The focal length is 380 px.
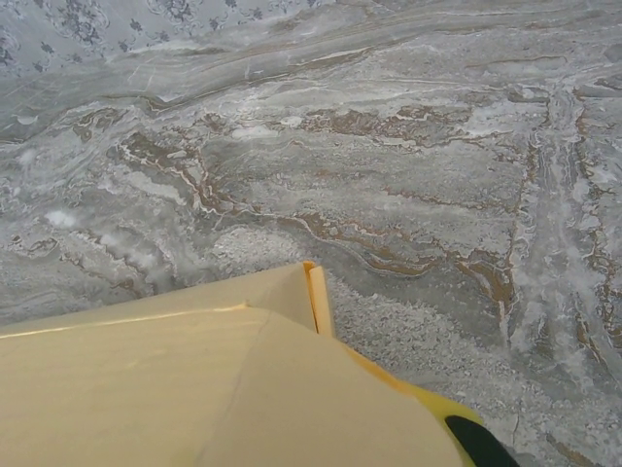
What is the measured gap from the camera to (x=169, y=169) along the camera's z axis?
0.289 meters

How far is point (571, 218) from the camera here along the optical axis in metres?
0.197

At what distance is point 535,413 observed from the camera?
0.491ft

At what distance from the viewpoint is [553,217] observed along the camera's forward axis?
199mm

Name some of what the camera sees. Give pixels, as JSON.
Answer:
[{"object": "paper box", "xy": [175, 389]}]

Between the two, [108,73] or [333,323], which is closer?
[333,323]

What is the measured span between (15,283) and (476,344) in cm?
28.4

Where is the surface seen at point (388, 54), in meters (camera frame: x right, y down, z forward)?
(0.065, -0.152, 0.322)

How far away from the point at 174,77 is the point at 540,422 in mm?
395

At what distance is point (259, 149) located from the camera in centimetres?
28.2

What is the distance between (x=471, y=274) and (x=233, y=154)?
18.6 centimetres

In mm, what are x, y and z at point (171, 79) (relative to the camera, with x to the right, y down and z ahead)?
(-140, -153, 374)

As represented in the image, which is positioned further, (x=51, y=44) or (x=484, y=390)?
(x=51, y=44)

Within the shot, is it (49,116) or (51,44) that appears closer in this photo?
(49,116)

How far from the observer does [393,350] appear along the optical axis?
0.176m

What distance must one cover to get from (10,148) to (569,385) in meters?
0.465

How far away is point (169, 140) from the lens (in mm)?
312

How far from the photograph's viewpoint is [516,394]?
0.508ft
